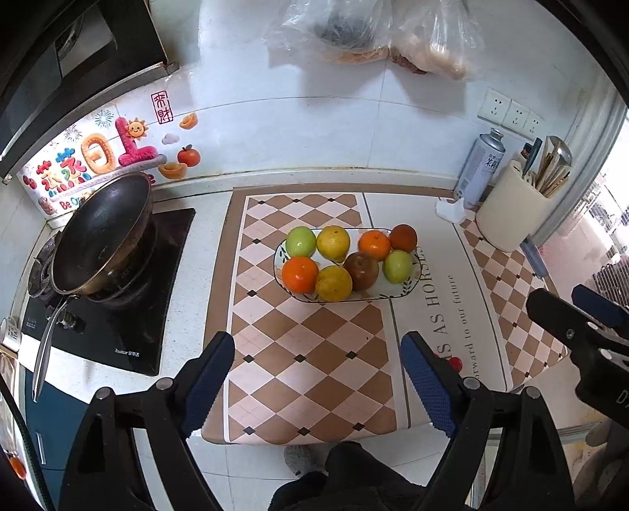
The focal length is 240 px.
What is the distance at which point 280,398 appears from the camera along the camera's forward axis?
12.79 inches

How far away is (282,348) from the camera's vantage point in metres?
0.37

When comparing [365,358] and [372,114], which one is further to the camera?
[372,114]

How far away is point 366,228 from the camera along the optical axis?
0.47 meters

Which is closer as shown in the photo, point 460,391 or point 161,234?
point 460,391

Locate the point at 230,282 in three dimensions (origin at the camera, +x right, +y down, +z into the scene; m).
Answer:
(-0.161, 0.029, 0.429)

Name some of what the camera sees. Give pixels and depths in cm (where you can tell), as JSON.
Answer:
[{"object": "white oval plate", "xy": [387, 293], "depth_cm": 40.8}, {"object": "black wok", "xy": [100, 236]}]

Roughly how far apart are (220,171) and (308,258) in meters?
0.35

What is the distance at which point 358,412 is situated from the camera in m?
0.32

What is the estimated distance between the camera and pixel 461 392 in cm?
6.6

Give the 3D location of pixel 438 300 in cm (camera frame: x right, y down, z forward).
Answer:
(23.6, 6.5, 42.0)

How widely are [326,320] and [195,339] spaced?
233 millimetres

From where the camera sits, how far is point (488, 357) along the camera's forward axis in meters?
0.35

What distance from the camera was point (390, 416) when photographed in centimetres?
30.9

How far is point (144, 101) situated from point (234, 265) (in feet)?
1.41

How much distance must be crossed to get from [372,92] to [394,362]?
20.24 inches

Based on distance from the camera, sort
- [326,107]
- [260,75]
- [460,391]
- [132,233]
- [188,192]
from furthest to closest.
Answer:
[188,192] > [326,107] > [260,75] > [132,233] > [460,391]

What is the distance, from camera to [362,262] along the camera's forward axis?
0.39 m
